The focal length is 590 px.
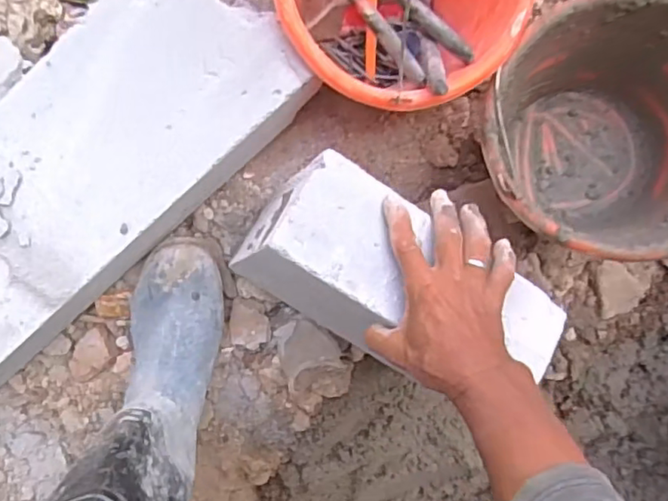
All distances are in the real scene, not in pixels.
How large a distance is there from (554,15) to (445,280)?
0.911 feet

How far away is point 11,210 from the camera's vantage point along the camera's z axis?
556mm

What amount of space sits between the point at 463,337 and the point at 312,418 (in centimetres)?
33.6

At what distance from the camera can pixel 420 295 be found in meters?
0.47

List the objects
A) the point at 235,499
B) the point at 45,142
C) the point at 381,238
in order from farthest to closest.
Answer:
the point at 235,499 > the point at 45,142 > the point at 381,238

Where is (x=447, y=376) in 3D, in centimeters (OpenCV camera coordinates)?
(8.1, 9.4, 44.6)

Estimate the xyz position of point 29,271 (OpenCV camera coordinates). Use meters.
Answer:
(-0.310, 0.021, 0.561)

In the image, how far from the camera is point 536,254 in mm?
760

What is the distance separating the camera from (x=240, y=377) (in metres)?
0.72

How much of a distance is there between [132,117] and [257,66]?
5.08 inches

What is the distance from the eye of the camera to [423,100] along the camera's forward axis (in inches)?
21.39

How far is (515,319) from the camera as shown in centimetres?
53.9

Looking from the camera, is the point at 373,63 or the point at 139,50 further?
the point at 373,63

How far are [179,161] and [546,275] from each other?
472mm

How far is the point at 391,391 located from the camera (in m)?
0.76

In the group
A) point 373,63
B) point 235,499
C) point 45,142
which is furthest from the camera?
point 235,499

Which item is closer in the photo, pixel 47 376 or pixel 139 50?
pixel 139 50

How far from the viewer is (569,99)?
0.71 m

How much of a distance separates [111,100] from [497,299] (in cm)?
39.4

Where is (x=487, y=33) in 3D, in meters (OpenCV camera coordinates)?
(0.141, -0.206, 0.599)

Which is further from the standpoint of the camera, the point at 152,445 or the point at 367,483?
the point at 367,483

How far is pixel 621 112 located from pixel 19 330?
2.253ft

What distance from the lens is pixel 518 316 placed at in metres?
0.54
